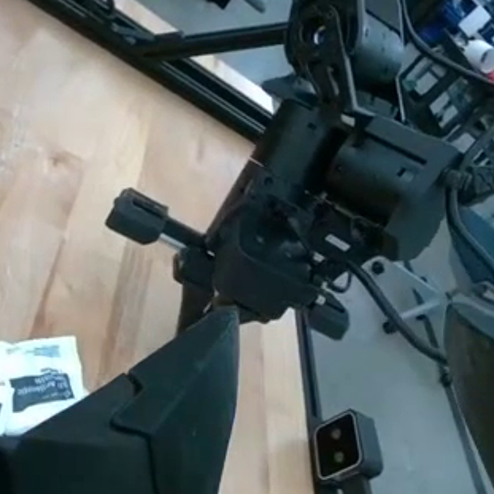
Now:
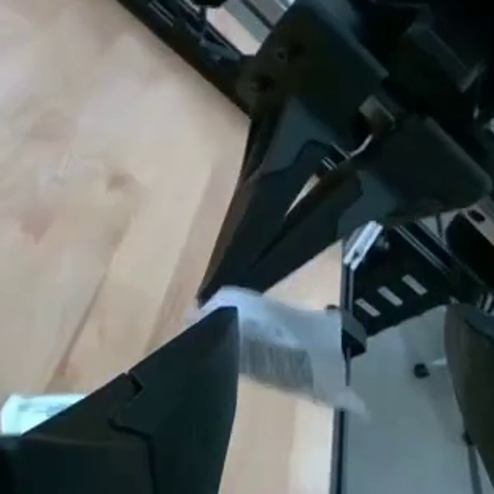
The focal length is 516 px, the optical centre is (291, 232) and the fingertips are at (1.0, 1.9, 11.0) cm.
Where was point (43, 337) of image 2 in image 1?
[17, 295]
